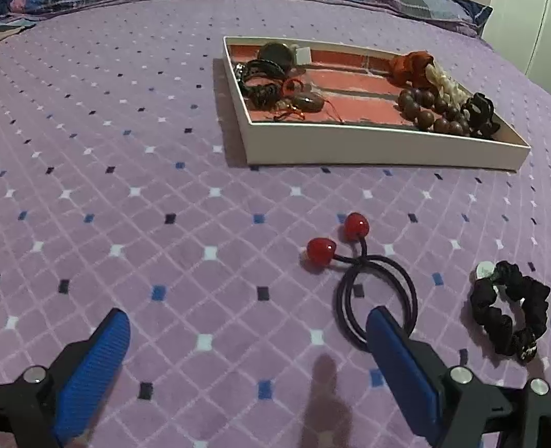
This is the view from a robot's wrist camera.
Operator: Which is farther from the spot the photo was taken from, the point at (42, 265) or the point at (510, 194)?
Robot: In terms of distance to the camera, between the point at (42, 265) and the point at (510, 194) the larger belongs to the point at (510, 194).
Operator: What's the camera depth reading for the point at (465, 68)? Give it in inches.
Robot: Along the camera's viewing axis, the point at (465, 68) is 22.6 in out.
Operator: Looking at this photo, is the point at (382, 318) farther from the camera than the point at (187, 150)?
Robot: no
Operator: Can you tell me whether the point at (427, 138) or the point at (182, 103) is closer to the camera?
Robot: For the point at (427, 138) versus the point at (182, 103), closer to the camera is the point at (427, 138).
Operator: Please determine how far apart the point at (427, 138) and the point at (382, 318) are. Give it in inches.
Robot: Measured point to point, the point at (427, 138) and the point at (382, 318) are 7.4 in apart.
